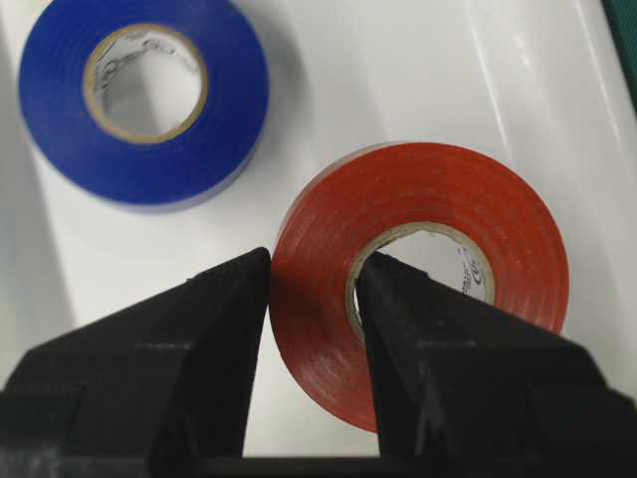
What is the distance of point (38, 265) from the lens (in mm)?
204

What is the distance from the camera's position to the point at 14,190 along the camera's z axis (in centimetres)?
20.5

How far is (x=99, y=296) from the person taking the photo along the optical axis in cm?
20.6

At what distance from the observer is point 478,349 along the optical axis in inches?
3.48

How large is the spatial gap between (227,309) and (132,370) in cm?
3.4

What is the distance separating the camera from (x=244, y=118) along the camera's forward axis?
0.649 feet

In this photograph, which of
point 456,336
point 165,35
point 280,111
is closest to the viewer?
point 456,336

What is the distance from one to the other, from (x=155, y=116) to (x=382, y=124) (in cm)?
7.7

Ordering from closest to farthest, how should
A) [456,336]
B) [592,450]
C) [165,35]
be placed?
1. [592,450]
2. [456,336]
3. [165,35]

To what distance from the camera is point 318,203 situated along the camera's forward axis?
5.65 inches

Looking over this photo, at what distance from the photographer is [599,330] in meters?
0.226

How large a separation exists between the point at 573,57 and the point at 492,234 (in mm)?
112

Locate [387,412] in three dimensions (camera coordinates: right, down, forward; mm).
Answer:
(14, 32, 124)

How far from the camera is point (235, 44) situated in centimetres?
19.9

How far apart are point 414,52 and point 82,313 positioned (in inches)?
5.62

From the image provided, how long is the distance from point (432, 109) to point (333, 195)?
98 millimetres

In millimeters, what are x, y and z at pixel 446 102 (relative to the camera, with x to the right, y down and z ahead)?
(47, -51, 227)

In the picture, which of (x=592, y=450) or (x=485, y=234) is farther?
(x=485, y=234)

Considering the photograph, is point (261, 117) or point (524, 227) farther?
point (261, 117)

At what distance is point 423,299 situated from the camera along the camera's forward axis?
0.365 ft

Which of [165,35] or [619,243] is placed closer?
[165,35]

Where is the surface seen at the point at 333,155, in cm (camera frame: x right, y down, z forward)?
(0.7, -3.1, 22.0)

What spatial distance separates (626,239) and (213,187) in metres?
0.141
